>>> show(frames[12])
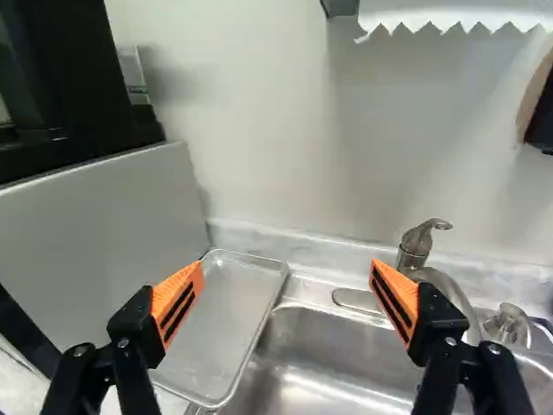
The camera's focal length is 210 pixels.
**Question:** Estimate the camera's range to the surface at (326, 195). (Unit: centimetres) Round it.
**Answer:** 50

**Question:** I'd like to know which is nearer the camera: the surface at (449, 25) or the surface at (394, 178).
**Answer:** surface at (449, 25)

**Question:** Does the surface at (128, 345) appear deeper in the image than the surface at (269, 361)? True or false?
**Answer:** False

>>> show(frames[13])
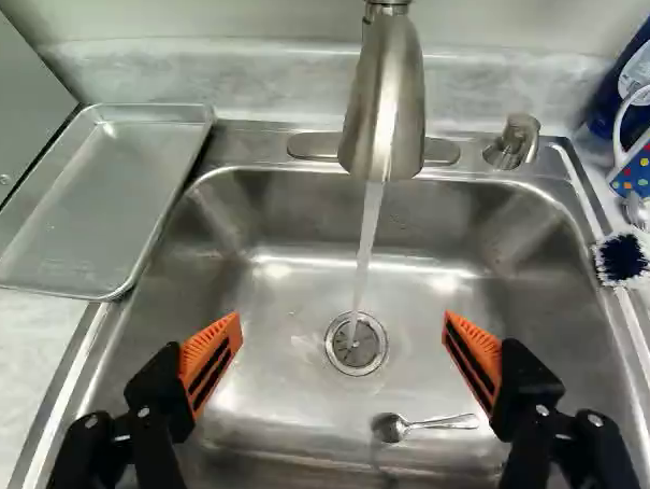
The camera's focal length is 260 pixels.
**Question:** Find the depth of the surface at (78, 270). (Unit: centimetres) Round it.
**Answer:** 32

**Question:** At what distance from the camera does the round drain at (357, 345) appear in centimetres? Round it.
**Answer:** 47

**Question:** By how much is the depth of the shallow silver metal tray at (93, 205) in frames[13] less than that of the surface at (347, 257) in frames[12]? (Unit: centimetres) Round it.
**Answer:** 14

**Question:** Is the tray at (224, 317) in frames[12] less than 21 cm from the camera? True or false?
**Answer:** False

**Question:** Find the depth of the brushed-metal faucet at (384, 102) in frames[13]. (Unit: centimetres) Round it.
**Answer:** 14

